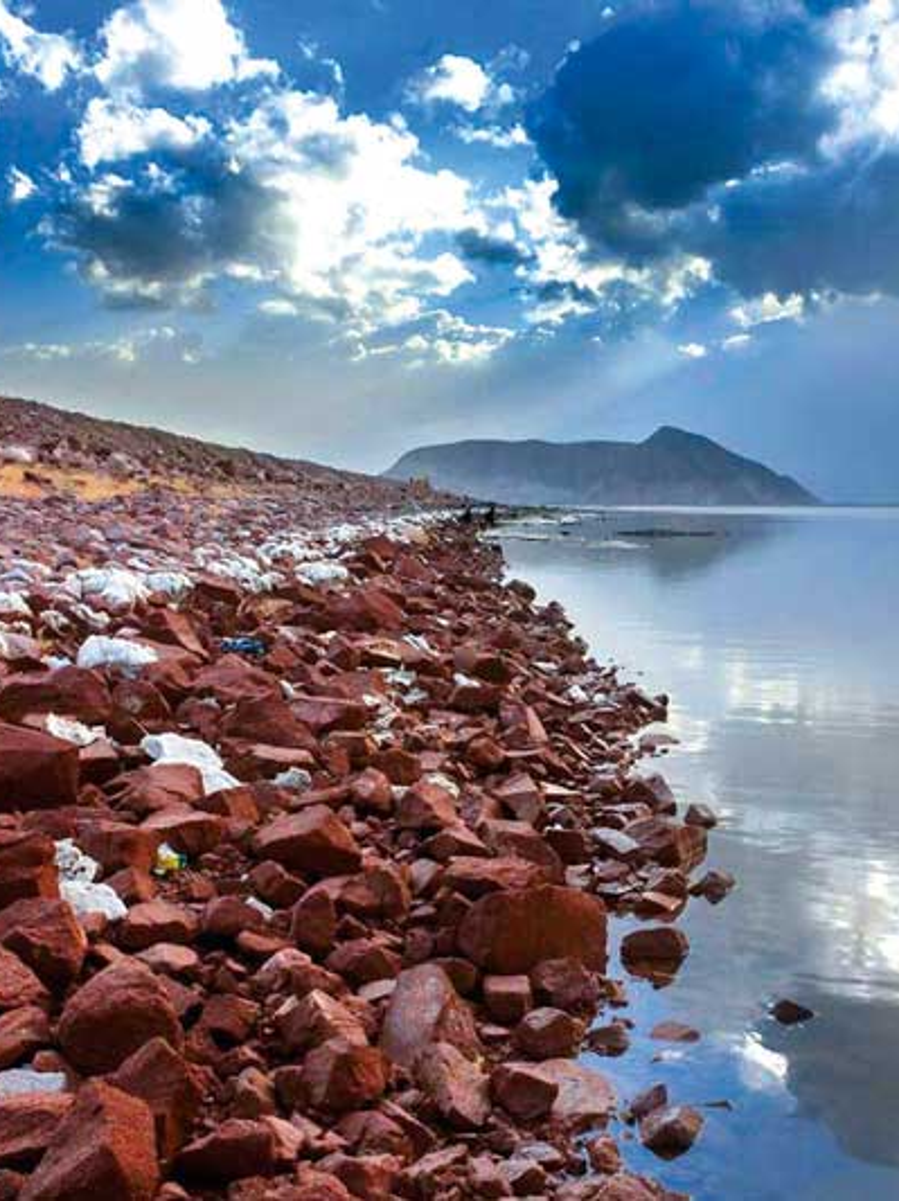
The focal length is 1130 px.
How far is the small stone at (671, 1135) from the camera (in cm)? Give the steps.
Edge pixels: (638, 1128), (703, 1128)
Physical size ≈ 23.4 cm
Size in pixels = 703 - 638 = 65 px
Depth = focal length · physical size / size in pixels = 1130 · 23.4 / 65 = 406.8 cm
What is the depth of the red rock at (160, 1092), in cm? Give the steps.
Edge pixels: (130, 1055), (187, 1141)
Physical size ≈ 30.1 cm
Size in pixels = √((187 - 130)² + (1141 - 1055)²) = 103 px
Depth = focal length · physical size / size in pixels = 1130 · 30.1 / 103 = 330.2 cm
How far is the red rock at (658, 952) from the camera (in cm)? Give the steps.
Edge pixels: (618, 950), (689, 949)
Physical size ≈ 35.6 cm
Size in pixels = √((689 - 618)² + (950 - 949)²) = 71 px
Depth = focal length · physical size / size in pixels = 1130 · 35.6 / 71 = 566.6 cm
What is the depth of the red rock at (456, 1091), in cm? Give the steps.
Edge pixels: (451, 1044), (452, 1125)
Physical size ≈ 27.5 cm
Size in pixels = √((452 - 451)² + (1125 - 1044)²) = 81 px
Depth = focal length · physical size / size in pixels = 1130 · 27.5 / 81 = 383.6 cm
